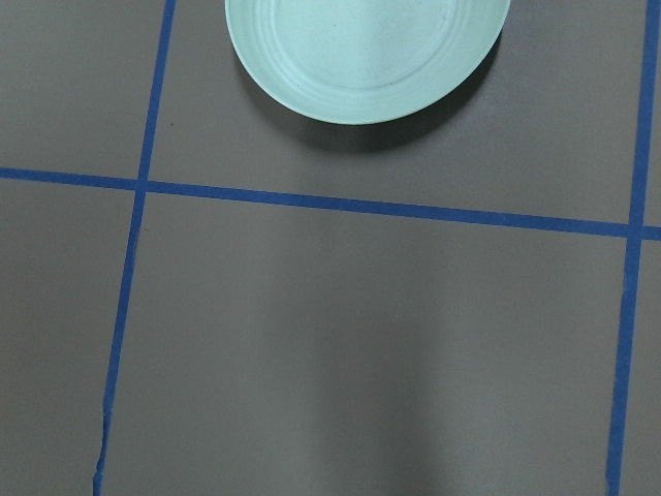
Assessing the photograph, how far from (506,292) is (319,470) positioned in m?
0.207

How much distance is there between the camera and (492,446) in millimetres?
366

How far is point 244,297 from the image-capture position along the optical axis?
0.408 metres

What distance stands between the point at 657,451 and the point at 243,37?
0.452 metres

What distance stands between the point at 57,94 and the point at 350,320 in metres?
0.351

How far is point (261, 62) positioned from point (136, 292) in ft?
0.750

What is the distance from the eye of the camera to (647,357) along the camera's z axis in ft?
1.152

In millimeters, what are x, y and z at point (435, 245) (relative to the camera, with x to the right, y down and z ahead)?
(84, -1, 383)

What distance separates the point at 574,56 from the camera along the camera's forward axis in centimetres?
37.4

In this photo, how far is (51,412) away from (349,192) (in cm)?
33.6

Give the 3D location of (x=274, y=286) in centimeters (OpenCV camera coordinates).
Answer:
(-4.8, 3.4, 40.4)

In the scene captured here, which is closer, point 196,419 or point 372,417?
point 372,417

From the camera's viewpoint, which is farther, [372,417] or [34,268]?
[34,268]

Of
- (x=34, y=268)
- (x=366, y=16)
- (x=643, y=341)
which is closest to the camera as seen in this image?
(x=643, y=341)

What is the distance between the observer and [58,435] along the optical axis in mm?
430

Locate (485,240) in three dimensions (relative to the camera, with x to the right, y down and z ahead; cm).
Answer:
(12.3, -0.5, 37.7)

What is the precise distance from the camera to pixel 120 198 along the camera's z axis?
1.427ft

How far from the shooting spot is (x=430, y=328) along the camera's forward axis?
14.96 inches

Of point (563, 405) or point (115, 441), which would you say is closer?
point (563, 405)

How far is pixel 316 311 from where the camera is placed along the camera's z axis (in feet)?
1.302

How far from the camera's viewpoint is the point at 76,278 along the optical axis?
0.437 meters

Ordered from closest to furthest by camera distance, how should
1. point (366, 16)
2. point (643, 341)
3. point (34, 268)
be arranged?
point (643, 341)
point (366, 16)
point (34, 268)

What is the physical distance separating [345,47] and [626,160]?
240 millimetres
